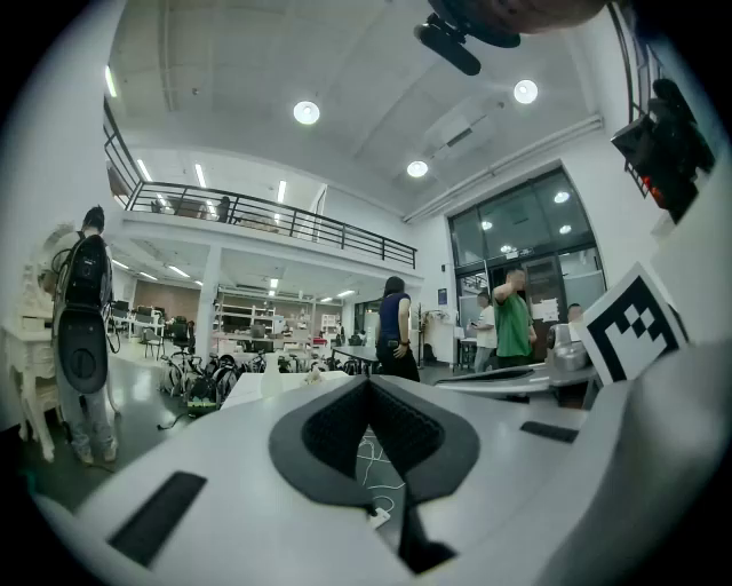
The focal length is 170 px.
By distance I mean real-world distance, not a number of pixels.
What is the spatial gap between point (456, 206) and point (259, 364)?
5845 millimetres

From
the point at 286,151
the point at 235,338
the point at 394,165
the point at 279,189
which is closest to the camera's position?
the point at 235,338

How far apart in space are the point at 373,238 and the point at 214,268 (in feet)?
12.55

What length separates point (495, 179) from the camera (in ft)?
10.76

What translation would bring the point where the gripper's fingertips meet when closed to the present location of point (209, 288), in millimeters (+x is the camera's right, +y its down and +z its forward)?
(-2733, -99, 2290)

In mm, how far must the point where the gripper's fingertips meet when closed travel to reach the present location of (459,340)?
4698

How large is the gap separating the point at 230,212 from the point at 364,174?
12.037ft

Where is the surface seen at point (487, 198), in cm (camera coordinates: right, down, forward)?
(326.8, -251.4, 376.7)

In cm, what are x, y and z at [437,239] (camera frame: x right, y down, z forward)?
(209.5, -153.5, 478.4)

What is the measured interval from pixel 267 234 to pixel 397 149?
3.89 meters

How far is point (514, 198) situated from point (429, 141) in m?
2.54

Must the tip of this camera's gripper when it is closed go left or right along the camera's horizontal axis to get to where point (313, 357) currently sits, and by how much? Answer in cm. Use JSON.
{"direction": "left", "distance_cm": 103.3}

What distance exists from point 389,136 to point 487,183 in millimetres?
2773

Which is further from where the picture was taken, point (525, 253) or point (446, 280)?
point (446, 280)

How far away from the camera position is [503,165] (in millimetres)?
2864

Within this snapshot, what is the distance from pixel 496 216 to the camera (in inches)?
141.86

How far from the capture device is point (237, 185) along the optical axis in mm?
4541

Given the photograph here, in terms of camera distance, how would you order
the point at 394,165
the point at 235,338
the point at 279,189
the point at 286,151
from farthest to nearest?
the point at 279,189 > the point at 394,165 > the point at 286,151 > the point at 235,338

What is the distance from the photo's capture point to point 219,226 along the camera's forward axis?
250.8 cm

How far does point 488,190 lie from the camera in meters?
3.49

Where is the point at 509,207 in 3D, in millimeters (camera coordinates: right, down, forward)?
(3534, -2078, 3301)

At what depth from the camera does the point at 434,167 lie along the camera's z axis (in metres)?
4.00

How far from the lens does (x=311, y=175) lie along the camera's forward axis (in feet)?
12.71

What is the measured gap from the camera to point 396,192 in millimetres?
5102

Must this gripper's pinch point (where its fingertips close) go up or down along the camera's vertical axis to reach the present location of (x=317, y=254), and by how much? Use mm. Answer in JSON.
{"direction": "up", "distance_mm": 845}

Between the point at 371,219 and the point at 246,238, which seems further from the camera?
the point at 371,219

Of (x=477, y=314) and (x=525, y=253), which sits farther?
(x=477, y=314)
